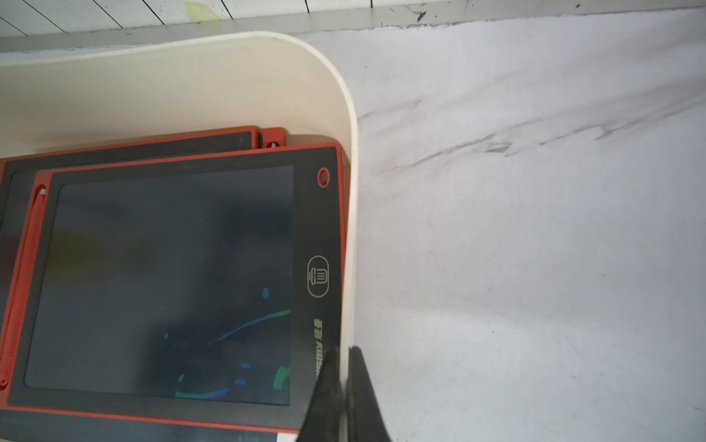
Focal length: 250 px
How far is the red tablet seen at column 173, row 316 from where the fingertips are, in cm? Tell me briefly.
10.6 centimetres away.
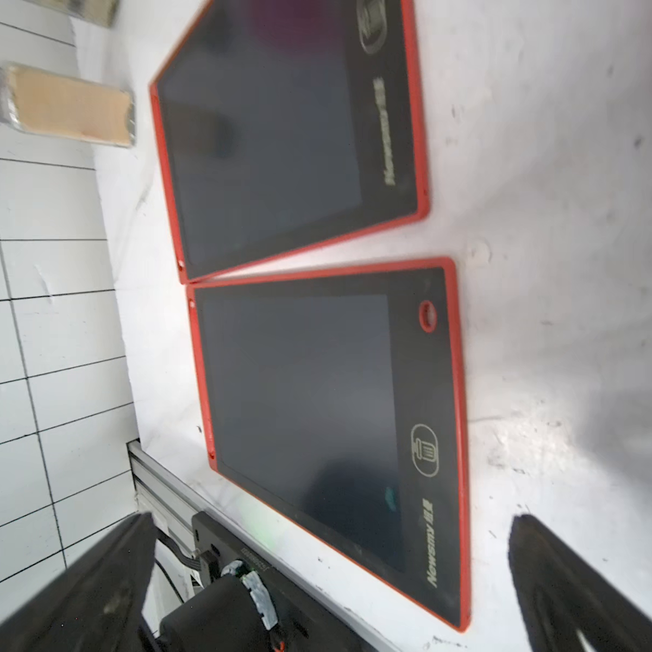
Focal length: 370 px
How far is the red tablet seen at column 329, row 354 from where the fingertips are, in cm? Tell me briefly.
10.0 centimetres away.
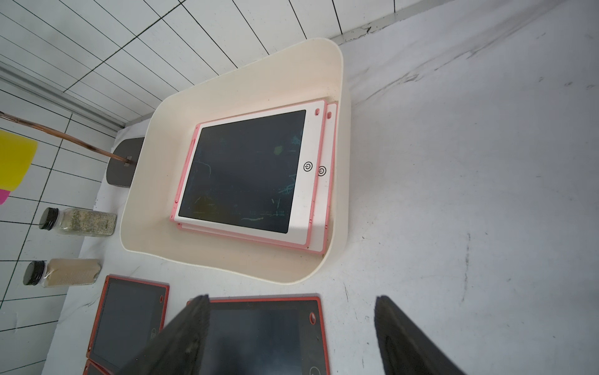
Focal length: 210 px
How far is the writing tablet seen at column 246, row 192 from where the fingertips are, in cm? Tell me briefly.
23.3 centimetres away.
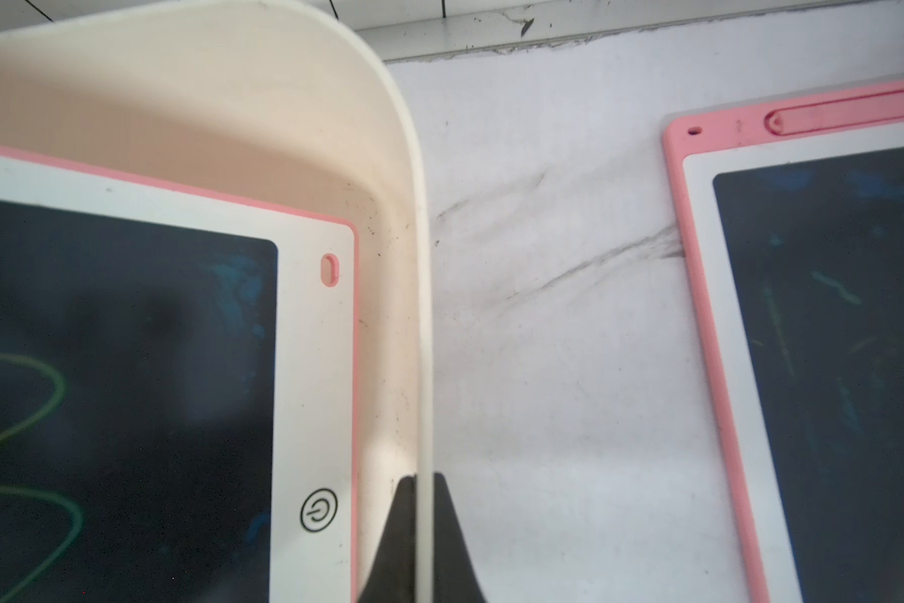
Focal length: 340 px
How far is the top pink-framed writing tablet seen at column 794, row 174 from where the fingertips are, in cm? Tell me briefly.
16.0 centimetres away.
